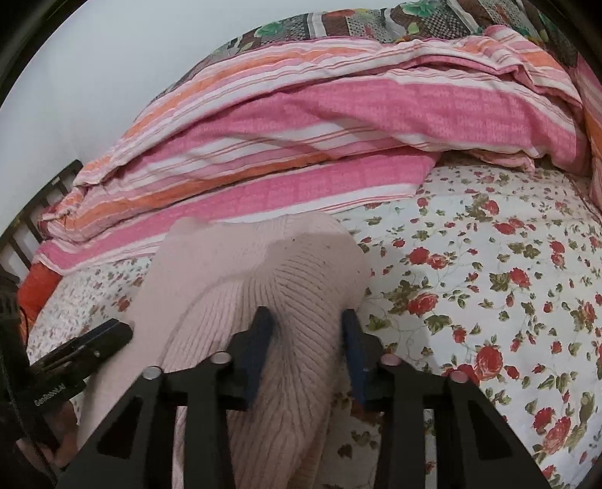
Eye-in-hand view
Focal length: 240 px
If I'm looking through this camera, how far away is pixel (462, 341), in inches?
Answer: 4.2 inches from the camera.
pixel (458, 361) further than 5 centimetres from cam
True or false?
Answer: True.
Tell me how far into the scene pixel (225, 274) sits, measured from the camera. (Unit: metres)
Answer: It's about 0.160 metres away.
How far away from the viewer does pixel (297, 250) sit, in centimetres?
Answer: 14.2 centimetres, roughly.
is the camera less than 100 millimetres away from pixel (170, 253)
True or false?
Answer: False.
